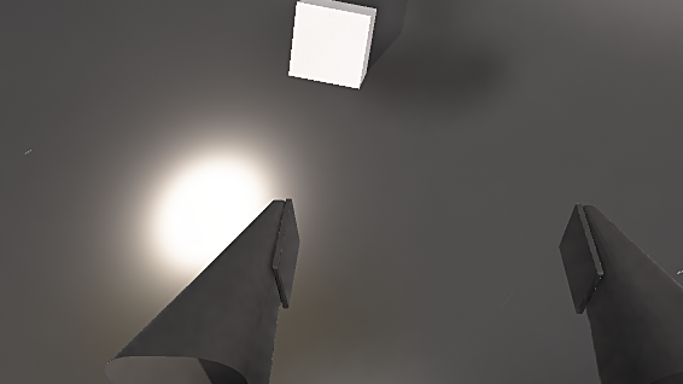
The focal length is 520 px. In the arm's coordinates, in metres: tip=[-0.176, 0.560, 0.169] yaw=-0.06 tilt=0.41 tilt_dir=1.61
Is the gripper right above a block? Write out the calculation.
Block: pixel (332, 41)
Going straight down, the gripper lands at: (426, 100)
Offset right in the picture ≈ -0.039 m
Offset up in the picture ≈ 0.032 m
Picture right, in the arm's axes = (cos(yaw), sin(yaw)) = (cos(-0.06), sin(-0.06)) = (0.998, -0.060)
Picture up, in the arm's axes = (-sin(yaw), cos(yaw)) = (0.060, 0.998)
Move = offset right × picture right + offset up × picture up = -0.039 × (0.998, -0.060) + 0.032 × (0.060, 0.998) = (-0.037, 0.034) m
New position = tip + move = (-0.176, 0.560) + (-0.037, 0.034) = (-0.213, 0.594) m
Distance to move = √((-0.037)² + 0.034²) = 0.050 m
Lined up (within 0.02 m)? 0.050 ≥ 0.02, so no
